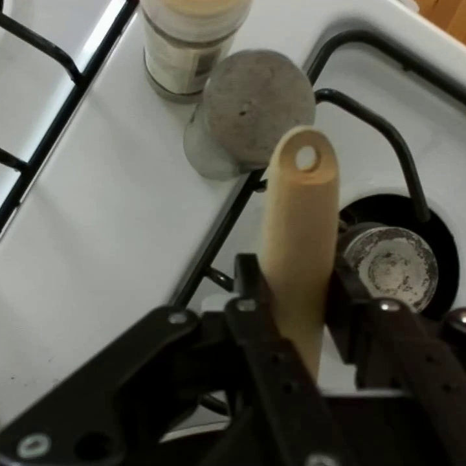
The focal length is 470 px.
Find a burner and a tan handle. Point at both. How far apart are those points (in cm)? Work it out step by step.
Burner: at (400, 250), depth ≈ 29.4 cm
Tan handle: at (302, 189), depth ≈ 13.5 cm
Difference across the image ≈ 9.7 cm
Depth difference = 29.4 - 13.5 = 15.9 cm
Distance = √(difference across the image² + depth difference²) = √(9.7² + 15.9²) = 18.6 cm
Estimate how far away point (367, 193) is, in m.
0.301
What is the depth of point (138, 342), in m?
0.110
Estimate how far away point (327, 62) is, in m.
0.280
